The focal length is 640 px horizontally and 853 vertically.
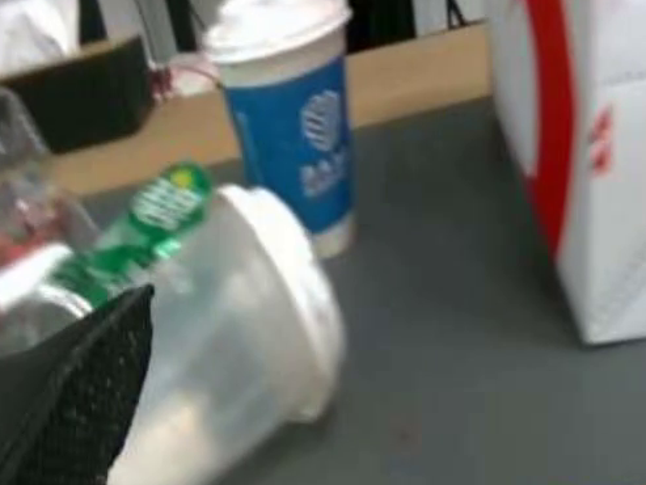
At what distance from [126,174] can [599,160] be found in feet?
1.68

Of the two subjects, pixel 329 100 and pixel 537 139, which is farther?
pixel 329 100

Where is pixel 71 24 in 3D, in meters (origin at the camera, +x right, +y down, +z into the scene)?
(-0.294, -0.191, 0.776)

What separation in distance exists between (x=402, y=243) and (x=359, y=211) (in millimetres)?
62

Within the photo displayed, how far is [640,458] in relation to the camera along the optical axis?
0.24 meters

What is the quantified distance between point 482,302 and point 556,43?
111 mm

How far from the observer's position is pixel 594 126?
0.26 m

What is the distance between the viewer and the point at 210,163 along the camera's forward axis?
0.64m

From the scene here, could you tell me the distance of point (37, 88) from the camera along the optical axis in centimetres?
74.9

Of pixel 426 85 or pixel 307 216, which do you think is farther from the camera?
pixel 426 85

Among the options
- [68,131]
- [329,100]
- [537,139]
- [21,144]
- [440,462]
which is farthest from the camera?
[68,131]

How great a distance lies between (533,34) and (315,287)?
5.69 inches

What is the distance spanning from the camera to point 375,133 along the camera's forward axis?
591 millimetres

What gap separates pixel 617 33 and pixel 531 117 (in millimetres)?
89

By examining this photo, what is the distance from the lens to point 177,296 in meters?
0.28

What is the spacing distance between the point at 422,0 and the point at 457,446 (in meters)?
2.58

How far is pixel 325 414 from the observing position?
30.8 cm

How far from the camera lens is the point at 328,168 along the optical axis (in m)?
0.41

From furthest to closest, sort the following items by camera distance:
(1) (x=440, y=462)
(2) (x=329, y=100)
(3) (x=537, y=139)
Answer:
1. (2) (x=329, y=100)
2. (3) (x=537, y=139)
3. (1) (x=440, y=462)

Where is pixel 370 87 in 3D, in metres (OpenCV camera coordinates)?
(0.053, -0.126, 0.706)

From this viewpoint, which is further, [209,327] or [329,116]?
[329,116]

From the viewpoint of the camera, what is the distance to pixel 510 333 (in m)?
0.32

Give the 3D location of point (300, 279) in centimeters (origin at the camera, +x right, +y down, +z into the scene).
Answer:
(-0.9, 1.3, 26.9)
